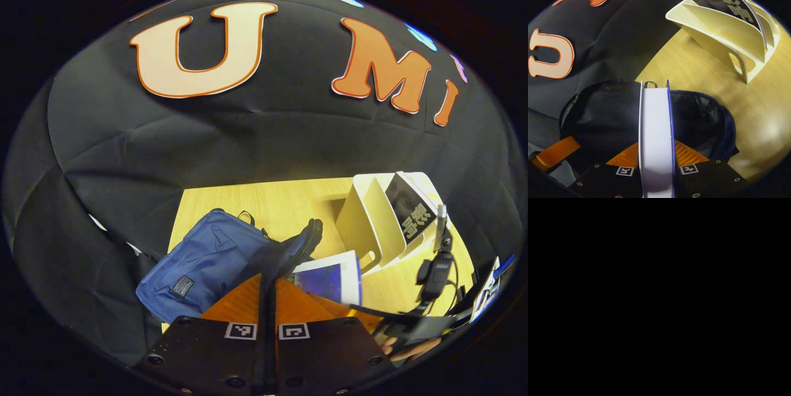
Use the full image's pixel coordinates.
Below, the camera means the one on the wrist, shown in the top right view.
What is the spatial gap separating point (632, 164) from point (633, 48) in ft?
1.583

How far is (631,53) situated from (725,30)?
1.397ft

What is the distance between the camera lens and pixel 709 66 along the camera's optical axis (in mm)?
293

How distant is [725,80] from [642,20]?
394 mm

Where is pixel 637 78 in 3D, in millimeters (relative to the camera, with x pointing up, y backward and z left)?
(140, -591, 129)

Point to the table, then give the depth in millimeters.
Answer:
(703, 80), 302 millimeters

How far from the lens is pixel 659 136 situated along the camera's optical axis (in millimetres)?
112

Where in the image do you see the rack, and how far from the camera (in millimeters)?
[729,38], 225 millimeters

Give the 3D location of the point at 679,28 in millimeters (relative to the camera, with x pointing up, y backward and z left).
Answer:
(405, -409, -112)

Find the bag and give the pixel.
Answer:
(703,112)

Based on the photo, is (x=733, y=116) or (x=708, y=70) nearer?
(x=733, y=116)

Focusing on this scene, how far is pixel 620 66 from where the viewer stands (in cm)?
47.3

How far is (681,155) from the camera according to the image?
9.7cm

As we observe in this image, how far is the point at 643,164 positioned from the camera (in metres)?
0.091

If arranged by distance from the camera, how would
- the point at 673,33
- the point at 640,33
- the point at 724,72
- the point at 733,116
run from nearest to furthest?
the point at 733,116, the point at 724,72, the point at 640,33, the point at 673,33

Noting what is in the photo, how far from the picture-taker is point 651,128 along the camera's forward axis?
116 millimetres

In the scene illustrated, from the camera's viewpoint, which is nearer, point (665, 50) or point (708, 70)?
point (708, 70)

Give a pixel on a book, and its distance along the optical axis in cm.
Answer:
(656,138), 11.0 cm

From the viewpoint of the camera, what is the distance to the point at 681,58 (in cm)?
39.0

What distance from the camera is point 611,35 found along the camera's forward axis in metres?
0.303

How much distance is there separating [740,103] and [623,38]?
488mm
